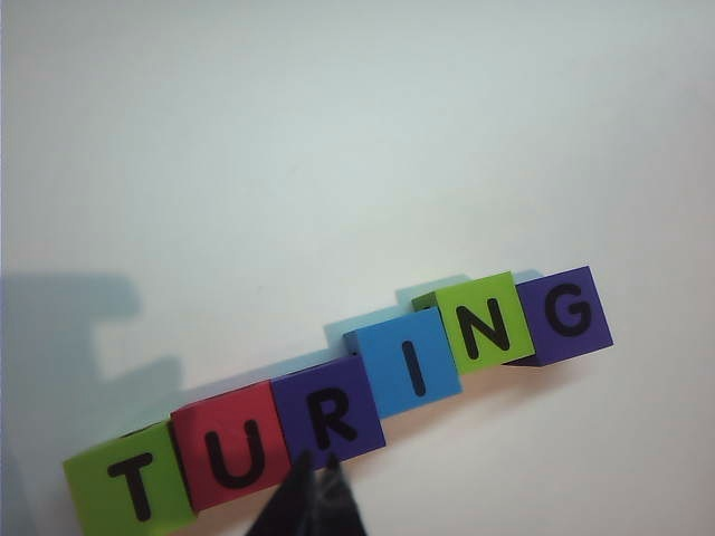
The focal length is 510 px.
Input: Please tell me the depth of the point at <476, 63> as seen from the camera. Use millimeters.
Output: About 378 millimetres
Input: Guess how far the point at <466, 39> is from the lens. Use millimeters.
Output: About 380 millimetres
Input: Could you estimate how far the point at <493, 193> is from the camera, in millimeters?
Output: About 363 millimetres
